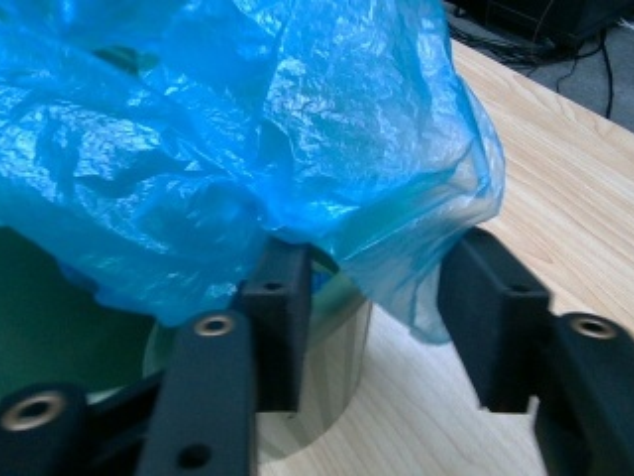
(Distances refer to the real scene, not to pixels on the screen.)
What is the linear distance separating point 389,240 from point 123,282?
0.216 feet

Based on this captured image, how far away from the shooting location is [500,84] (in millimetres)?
484

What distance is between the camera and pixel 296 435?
0.254m

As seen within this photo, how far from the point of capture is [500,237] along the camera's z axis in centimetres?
35.6

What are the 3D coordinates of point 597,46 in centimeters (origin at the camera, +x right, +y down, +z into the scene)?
(103.6, -70.6, 153.6)

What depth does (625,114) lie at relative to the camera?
131.4cm

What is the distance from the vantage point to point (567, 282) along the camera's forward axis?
0.323 m

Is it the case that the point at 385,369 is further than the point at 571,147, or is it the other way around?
the point at 571,147

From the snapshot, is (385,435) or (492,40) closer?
(385,435)

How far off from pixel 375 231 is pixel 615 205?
373mm

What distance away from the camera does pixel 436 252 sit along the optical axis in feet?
0.303

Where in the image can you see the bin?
[2, 306]

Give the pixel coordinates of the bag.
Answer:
(214, 119)

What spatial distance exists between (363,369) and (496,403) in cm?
23.2

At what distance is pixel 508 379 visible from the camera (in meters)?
0.076

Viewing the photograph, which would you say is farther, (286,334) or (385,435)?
(385,435)

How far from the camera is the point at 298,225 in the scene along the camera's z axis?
0.088m

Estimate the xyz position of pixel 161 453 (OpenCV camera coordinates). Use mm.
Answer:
(-17, 23, 47)

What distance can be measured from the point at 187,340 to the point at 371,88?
0.062 meters
